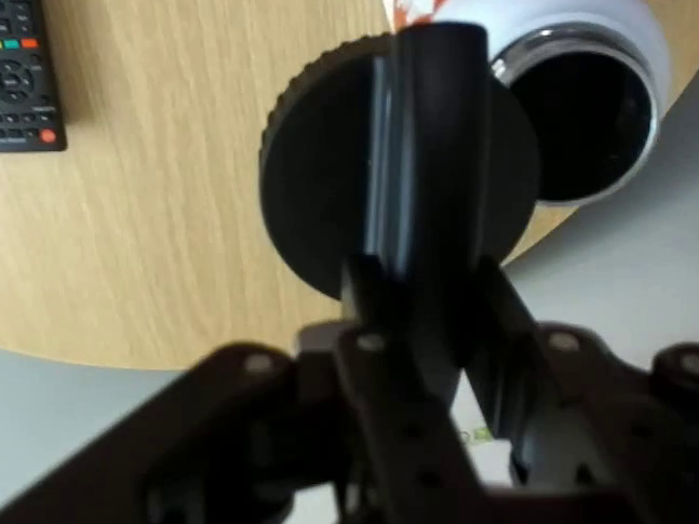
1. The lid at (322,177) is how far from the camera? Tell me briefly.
Somewhere near 0.179 m.
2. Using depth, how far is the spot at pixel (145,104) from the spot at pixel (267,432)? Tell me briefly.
0.403 m or so.
